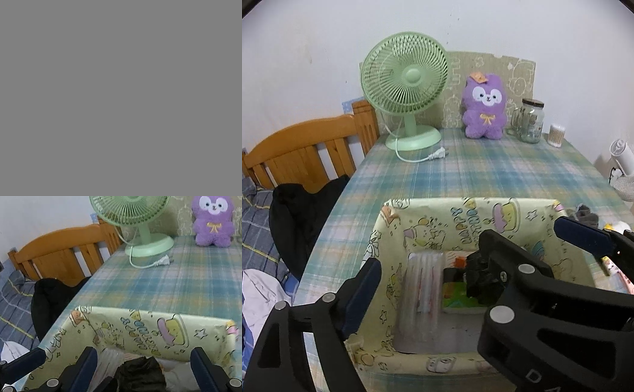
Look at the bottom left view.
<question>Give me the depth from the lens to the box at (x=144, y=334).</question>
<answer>About 190 mm.</answer>
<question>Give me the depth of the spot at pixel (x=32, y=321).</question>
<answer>About 760 mm.</answer>
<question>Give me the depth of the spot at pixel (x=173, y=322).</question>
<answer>About 161 mm.</answer>
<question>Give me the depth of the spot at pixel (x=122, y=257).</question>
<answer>About 551 mm.</answer>
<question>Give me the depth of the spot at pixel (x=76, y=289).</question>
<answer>About 934 mm.</answer>
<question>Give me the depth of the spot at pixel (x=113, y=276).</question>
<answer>About 462 mm.</answer>
